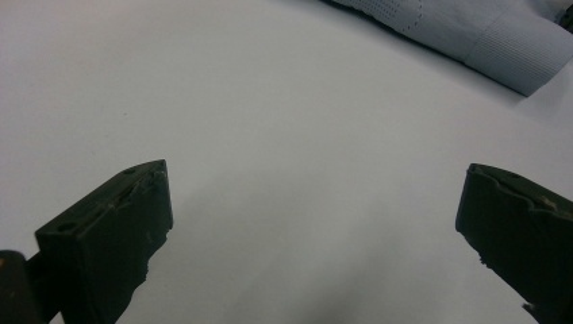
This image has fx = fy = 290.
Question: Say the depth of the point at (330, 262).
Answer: Its depth is about 14.2 cm.

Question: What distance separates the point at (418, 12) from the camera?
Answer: Estimated at 23.8 cm.

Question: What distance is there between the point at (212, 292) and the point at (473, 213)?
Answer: Roughly 10.9 cm in a straight line.

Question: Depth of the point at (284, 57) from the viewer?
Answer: About 24.0 cm from the camera.

